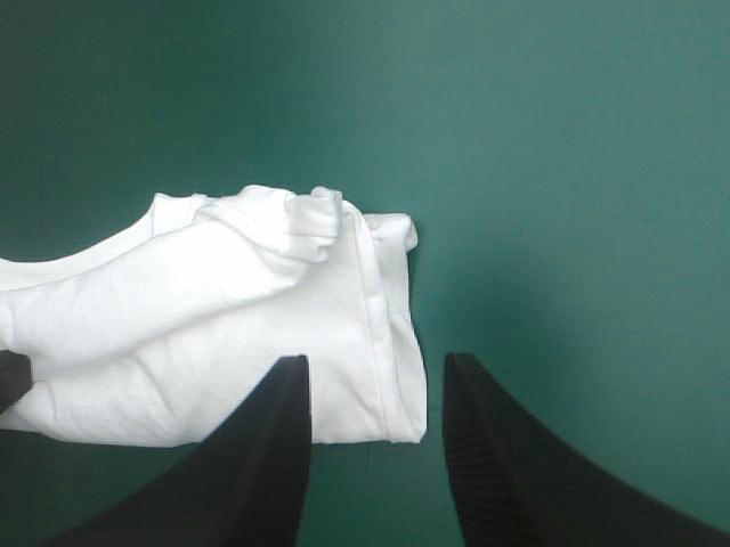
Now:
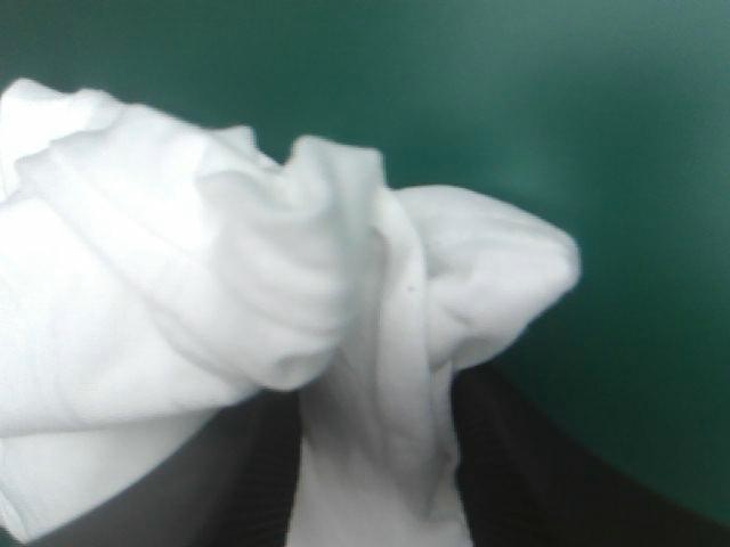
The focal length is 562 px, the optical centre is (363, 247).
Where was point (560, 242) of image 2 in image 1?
[407, 219]
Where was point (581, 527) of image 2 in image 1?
on the gripper
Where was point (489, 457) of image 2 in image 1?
on the gripper
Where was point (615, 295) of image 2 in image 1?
[434, 248]
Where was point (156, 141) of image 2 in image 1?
[264, 196]
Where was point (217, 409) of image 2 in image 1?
[291, 290]
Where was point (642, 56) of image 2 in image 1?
[426, 164]
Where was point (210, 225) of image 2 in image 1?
[290, 217]
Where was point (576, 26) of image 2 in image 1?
[404, 157]
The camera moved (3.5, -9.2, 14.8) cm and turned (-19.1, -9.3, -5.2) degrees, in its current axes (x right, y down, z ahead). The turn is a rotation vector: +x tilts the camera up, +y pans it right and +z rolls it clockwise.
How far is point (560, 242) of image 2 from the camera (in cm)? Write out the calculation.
In image 1: (407, 219)
Lens distortion: small
Corrected for the turn = (407, 219) rotated by (19.1, 9.3, 5.2) degrees = (520, 26)
Shift in y = 26 − 242 = -216 px
Pixels from centre = 26 − 247 = -221 px
Depth = (focal length × move down − pixels from centre × move ahead) ÷ shift = (562 × (-9.2) − (-221) × 14.8) ÷ (-216) = (-5170.4 − (-3270.8)) ÷ (-216) = -1899.6 ÷ (-216) = 8.8 cm
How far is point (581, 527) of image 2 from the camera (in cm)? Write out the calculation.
In image 1: it moves with the camera, so can't triangulate
Depth ≈ 6.1 cm
